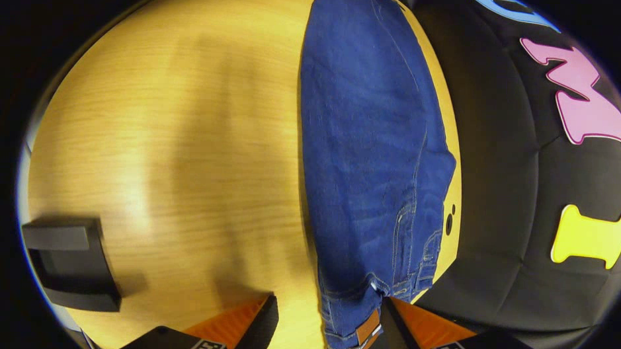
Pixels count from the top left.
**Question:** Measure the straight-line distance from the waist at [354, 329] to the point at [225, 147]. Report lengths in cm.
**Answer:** about 18.5 centimeters

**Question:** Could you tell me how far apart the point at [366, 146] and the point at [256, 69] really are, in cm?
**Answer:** about 11.7 centimeters

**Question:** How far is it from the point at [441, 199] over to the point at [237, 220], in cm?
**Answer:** about 34.7 centimeters

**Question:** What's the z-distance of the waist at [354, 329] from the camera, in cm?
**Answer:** about 12.8 centimeters

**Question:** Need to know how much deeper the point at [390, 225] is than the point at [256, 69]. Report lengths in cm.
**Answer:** about 6.5 centimeters

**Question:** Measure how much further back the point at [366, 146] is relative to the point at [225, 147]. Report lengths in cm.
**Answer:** about 6.5 centimeters

